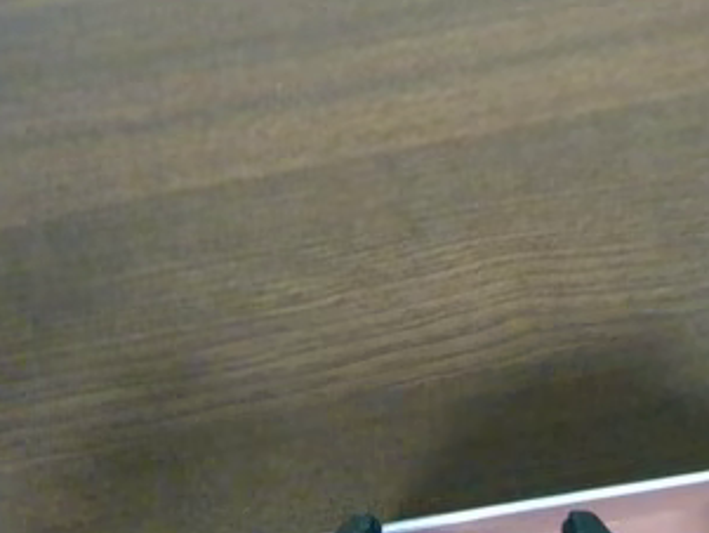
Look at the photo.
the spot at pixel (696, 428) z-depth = 27 centimeters
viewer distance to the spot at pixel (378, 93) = 36 centimeters
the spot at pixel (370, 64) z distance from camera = 37 centimeters
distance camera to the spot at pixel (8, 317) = 33 centimeters
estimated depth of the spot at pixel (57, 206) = 36 centimeters
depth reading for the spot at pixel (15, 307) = 34 centimeters
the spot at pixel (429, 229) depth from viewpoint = 32 centimeters
